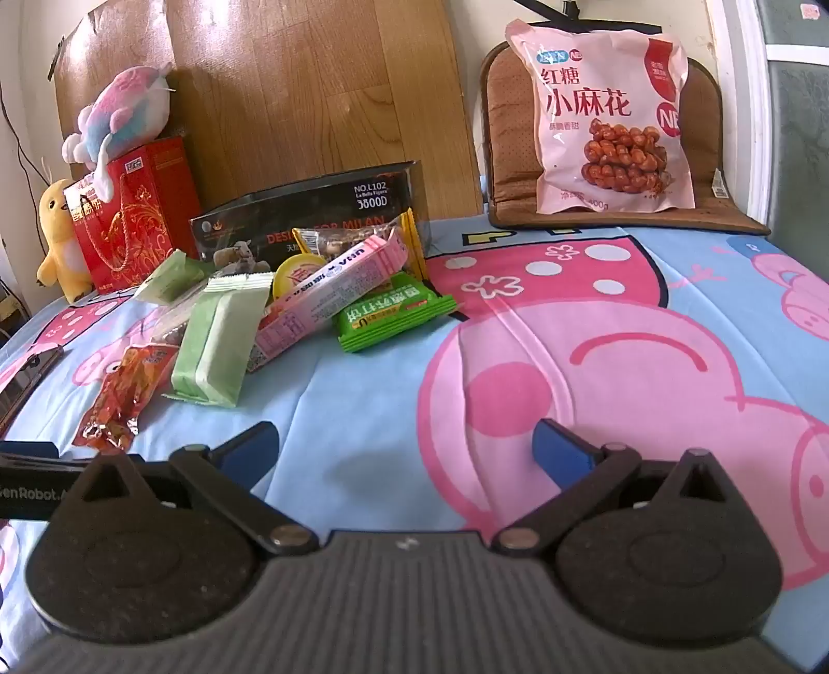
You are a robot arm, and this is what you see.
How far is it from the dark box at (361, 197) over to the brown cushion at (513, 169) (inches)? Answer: Looks like 10.8 inches.
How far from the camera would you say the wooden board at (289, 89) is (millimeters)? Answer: About 426 millimeters from the camera.
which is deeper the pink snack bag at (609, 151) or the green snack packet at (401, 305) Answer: The pink snack bag is farther.
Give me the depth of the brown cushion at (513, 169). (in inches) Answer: Somewhere near 17.9 inches.
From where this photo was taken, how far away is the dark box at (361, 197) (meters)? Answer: Somewhere near 0.273 meters.
